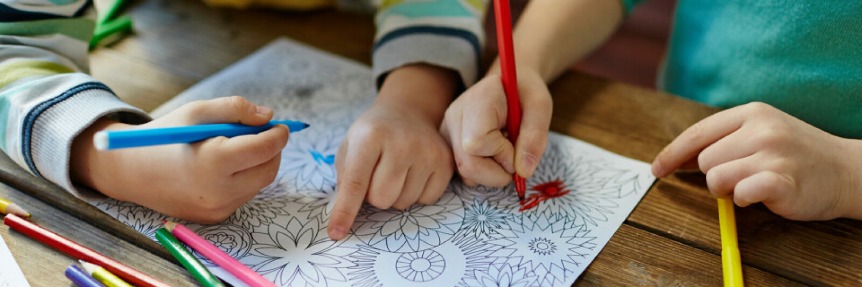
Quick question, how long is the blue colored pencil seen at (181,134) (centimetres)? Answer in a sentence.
Measured end to end, the blue colored pencil seen at (181,134) is approximately 12.1 centimeters.
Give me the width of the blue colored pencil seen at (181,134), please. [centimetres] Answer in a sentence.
The estimated width of the blue colored pencil seen at (181,134) is 0.8 centimeters.
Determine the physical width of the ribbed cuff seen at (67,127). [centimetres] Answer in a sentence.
Measured across, the ribbed cuff seen at (67,127) comes to 7.2 centimeters.
